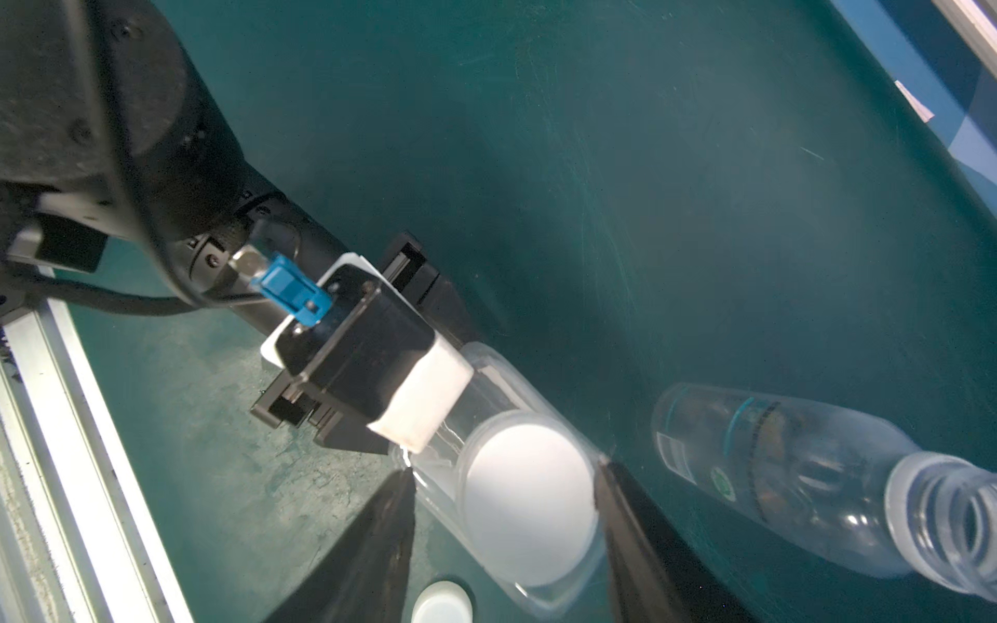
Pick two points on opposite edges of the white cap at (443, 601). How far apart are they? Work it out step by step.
True size ~ 3.6 cm
Edges: (416, 601), (470, 601)
Apparent size = 470 - 416 = 54 px
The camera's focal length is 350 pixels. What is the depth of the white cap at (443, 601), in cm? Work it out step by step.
Depth = focal length * true size / apparent size = 350 * 3.6 / 54 = 23.3 cm
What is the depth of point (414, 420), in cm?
11.0
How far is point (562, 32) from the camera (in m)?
0.33
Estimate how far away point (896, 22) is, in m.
0.34
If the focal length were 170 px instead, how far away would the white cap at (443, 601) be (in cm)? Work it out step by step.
Depth = focal length * true size / apparent size = 170 * 3.6 / 54 = 11.3 cm
